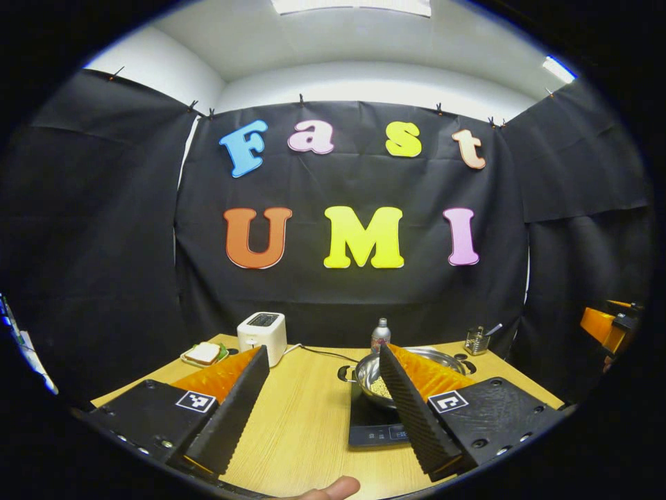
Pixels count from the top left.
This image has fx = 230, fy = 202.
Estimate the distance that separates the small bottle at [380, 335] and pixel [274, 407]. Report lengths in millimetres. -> 393 millimetres
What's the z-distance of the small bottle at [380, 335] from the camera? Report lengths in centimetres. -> It's roughly 62.6 centimetres from the lens.
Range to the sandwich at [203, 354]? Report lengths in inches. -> It's 22.1 inches away.
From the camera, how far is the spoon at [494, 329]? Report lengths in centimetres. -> Roughly 56.6 centimetres.
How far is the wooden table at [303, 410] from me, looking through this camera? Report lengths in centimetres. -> I'd say 39.6 centimetres.
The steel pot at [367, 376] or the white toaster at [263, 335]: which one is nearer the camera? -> The steel pot is closer.
